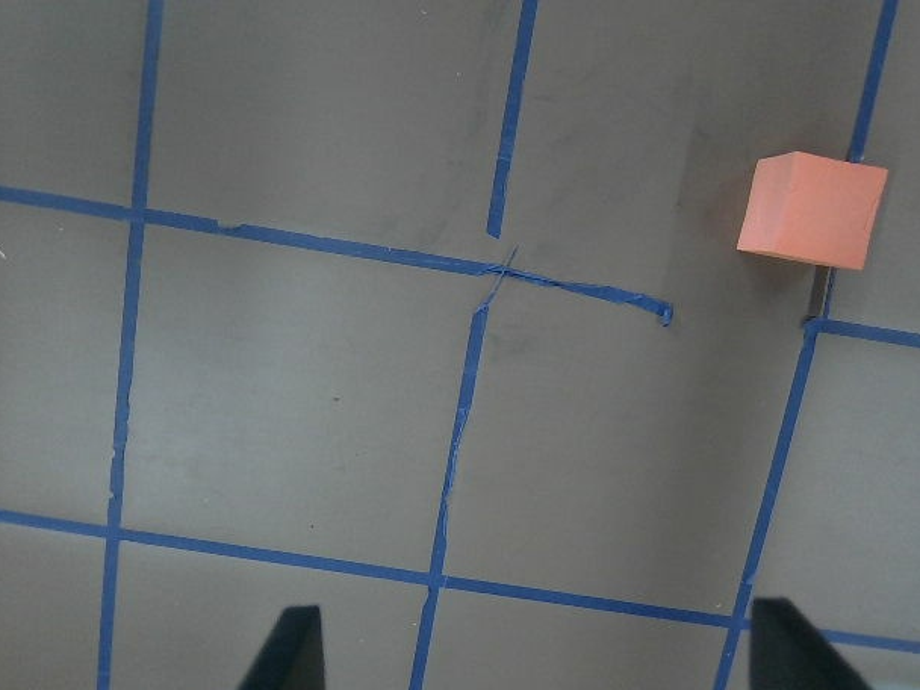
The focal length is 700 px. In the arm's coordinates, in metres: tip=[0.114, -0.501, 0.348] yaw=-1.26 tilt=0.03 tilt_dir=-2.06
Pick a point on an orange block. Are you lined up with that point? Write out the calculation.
Orange block: pixel (811, 212)
Spot straight below the gripper: (491, 385)
Gap right in the image ≈ 0.197 m
Gap up in the image ≈ 0.112 m
Image right, in the arm's axes = (cos(yaw), sin(yaw)) = (cos(-1.26), sin(-1.26)) = (0.306, -0.952)
Image up, in the arm's axes = (-sin(yaw), cos(yaw)) = (0.952, 0.306)
Move = gap right × image right + gap up × image up = 0.197 × (0.306, -0.952) + 0.112 × (0.952, 0.306) = (0.167, -0.153) m
Goal = tip + move = (0.114, -0.501) + (0.167, -0.153) = (0.281, -0.654) m
Length of the move = √(0.167² + (-0.153)²) = 0.226 m
Lined up (within 0.02 m)? 0.226 ≥ 0.02, so no
